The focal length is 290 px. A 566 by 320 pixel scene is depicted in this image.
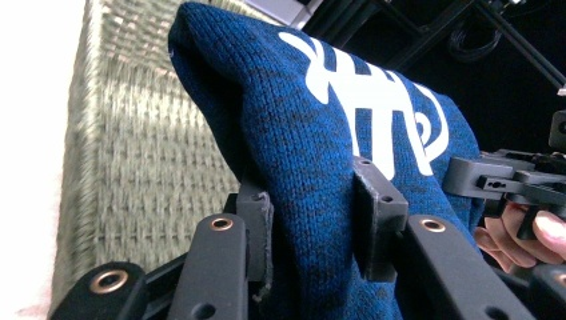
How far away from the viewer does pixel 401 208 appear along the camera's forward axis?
2.88 inches

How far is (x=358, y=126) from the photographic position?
15.3cm

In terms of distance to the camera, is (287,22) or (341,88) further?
(287,22)

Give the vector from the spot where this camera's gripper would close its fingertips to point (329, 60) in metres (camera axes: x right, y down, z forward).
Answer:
(0.015, -0.061, 0.041)

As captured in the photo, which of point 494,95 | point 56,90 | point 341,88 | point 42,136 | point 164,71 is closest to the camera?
point 341,88

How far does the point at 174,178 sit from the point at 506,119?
1517mm

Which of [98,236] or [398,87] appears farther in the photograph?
[98,236]

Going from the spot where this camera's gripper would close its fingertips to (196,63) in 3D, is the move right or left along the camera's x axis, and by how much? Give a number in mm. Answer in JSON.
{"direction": "left", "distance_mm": 38}

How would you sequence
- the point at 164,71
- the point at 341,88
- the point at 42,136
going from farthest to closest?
1. the point at 164,71
2. the point at 42,136
3. the point at 341,88

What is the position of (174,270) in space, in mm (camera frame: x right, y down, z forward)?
(-26, 26, 68)

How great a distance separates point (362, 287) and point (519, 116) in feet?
5.114

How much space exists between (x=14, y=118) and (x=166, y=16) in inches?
5.95

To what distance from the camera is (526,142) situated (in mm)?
1231

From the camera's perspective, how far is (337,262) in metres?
0.080

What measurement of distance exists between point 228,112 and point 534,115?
5.165 feet

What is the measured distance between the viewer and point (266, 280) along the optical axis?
0.262 feet

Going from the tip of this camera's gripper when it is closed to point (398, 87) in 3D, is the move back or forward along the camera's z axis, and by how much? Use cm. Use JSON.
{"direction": "forward", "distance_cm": 7.0}

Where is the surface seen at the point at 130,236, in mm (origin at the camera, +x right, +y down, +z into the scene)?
(-116, 58, 218)

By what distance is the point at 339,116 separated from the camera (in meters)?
0.106

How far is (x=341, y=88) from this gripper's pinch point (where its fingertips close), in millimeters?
62

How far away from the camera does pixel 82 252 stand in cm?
12.3

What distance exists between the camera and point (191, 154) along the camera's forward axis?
295mm

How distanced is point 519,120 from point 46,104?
5.248 feet

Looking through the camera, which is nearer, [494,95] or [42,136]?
[42,136]

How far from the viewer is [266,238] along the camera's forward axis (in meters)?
0.078

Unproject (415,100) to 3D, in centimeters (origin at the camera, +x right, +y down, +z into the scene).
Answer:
(8.9, -4.0, 19.3)
